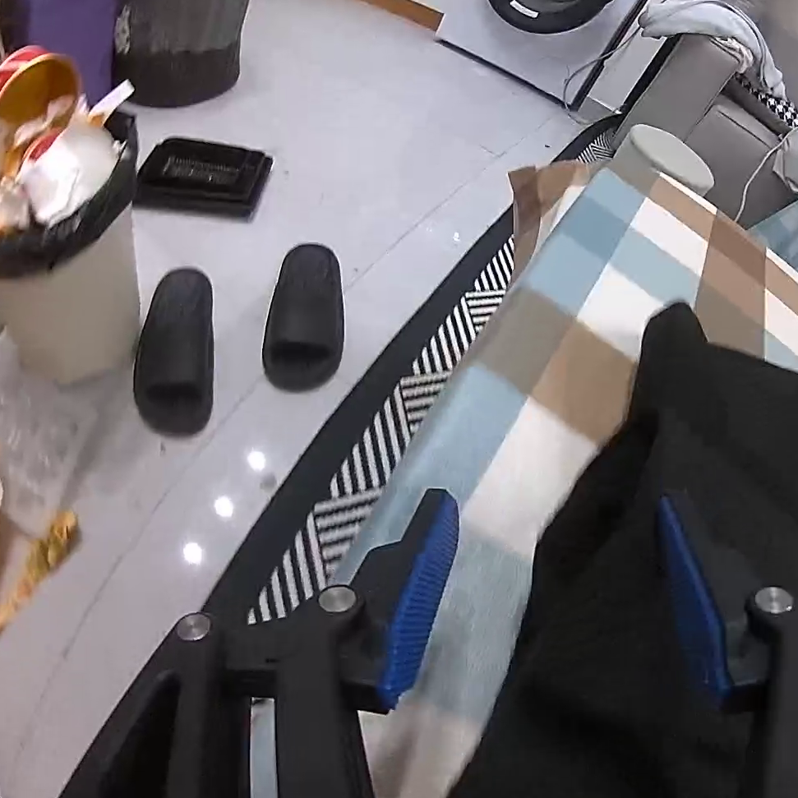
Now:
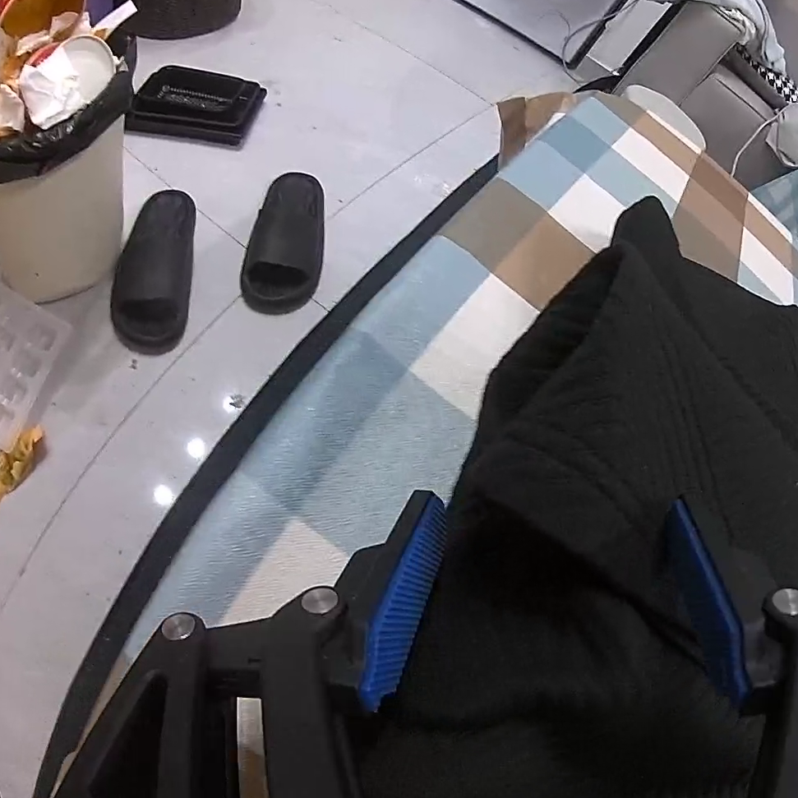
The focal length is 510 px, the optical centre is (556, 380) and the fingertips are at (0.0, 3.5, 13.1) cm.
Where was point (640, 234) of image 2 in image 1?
[673, 351]
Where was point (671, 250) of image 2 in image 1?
[701, 353]
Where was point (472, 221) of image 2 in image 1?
[504, 341]
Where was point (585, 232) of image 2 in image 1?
[614, 332]
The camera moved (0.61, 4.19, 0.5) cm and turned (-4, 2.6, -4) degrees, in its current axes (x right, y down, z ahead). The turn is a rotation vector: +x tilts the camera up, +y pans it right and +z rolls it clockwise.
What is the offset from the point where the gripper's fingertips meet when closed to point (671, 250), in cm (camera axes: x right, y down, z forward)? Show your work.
In image 1: (701, 353)
Lens distortion: small
Corrected for the turn = (701, 353) rotated by (4, -2.6, 4) degrees = (680, 327)
Parallax in y = 327 - 250 = 77 px
Pixels from centre = 327 - 380 = -53 px
Depth = (focal length * move down - pixels from centre * move ahead) / parallax = (510 * 4.19 - (-53) * 0.5) / 77 = (2136.9 - (-26.5)) / 77 = 2163.4 / 77 = 28.1 cm
Right of the camera ~ 6.7 cm
Down from the camera ~ -7.5 cm
From the fingertips = (right, down, depth) - fingertips = (6.7, -7.5, 28.1) - (0.0, 3.5, 13.1) = (6.7, -11.0, 15.0) cm
Between the fingers? no
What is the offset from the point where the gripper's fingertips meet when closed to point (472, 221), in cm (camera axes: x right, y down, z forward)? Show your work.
In image 1: (504, 341)
Lens distortion: too large to triangulate
Depth ~ 24.8 cm
Right of the camera ~ -4.2 cm
Down from the camera ~ -8.1 cm
From the fingertips = (right, down, depth) - fingertips = (-4.2, -8.1, 24.8) - (0.0, 3.5, 13.1) = (-4.2, -11.6, 11.7) cm
Between the fingers? no
